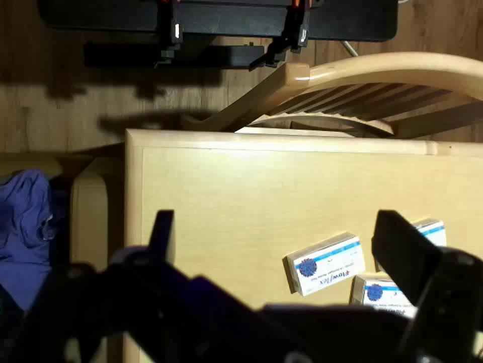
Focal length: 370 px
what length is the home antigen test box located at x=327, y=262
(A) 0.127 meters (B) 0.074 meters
A

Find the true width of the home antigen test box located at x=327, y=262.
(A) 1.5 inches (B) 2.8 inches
B

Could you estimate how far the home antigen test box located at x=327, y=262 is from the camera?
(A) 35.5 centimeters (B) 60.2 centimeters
B

